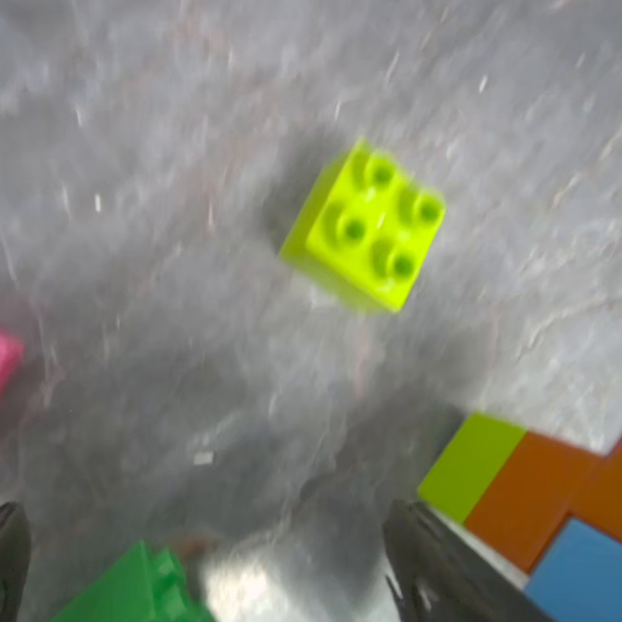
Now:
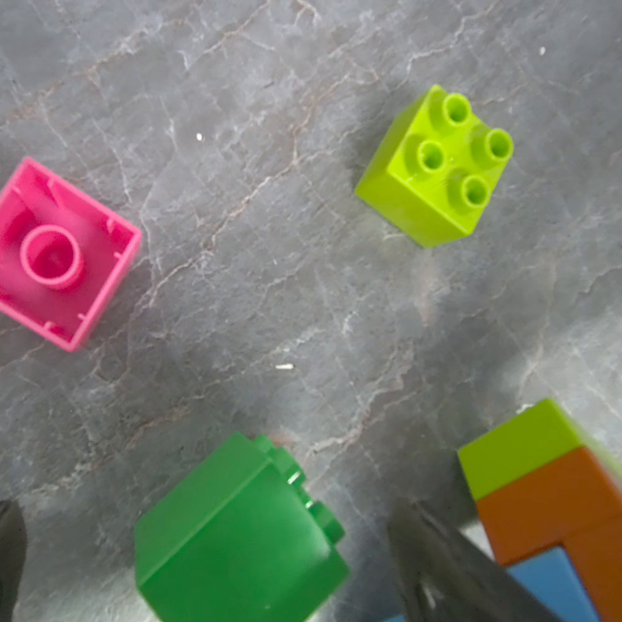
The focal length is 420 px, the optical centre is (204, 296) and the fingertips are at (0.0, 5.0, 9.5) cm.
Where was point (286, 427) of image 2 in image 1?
[207, 524]
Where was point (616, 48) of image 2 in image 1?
[559, 78]
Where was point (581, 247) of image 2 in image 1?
[524, 297]
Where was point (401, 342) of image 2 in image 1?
[333, 419]
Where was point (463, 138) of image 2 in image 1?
[389, 202]
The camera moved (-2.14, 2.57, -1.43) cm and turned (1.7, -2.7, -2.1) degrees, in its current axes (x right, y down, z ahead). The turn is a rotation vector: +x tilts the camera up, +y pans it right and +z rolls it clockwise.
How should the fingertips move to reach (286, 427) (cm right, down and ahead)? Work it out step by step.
In image 1: (207, 524)
Lens distortion: small
With the camera's turn undone = (207, 524) rotated by (-1.7, 2.7, 2.1) degrees = (218, 541)
Disparity in y = 541 - 427 = 114 px
Pixels from centre = 541 - 296 = 245 px
Depth = (focal length * move down - pixels from centre * move ahead) / disparity = (420 * 2.57 - 245 * (-1.43)) / 114 = (1079.4 - (-350.35)) / 114 = 1429.75 / 114 = 12.5 cm
Right of the camera ≈ 2.4 cm
Down from the camera ≈ 3.6 cm
Offset = (right, down, depth) - fingertips = (2.4, 3.6, 12.5) - (0.0, 5.0, 9.5) = (2.4, -1.4, 3.0) cm
Between the fingers? no
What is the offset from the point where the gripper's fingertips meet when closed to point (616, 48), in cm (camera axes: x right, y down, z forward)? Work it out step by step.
In image 1: (559, 78)
Lens distortion: small
With the camera's turn undone = (559, 78) rotated by (-1.7, 2.7, 2.1) degrees = (597, 99)
Disparity in y = 99 - 48 = 51 px
Pixels from centre = 99 - 296 = -197 px
Depth = (focal length * move down - pixels from centre * move ahead) / disparity = (420 * 2.57 - (-197) * (-1.43)) / 51 = (1079.4 - 281.71) / 51 = 797.69 / 51 = 15.6 cm
Right of the camera ≈ 15.4 cm
Down from the camera ≈ -8.7 cm
Offset = (right, down, depth) - fingertips = (15.4, -8.7, 15.6) - (0.0, 5.0, 9.5) = (15.4, -13.7, 6.1) cm
Between the fingers? no
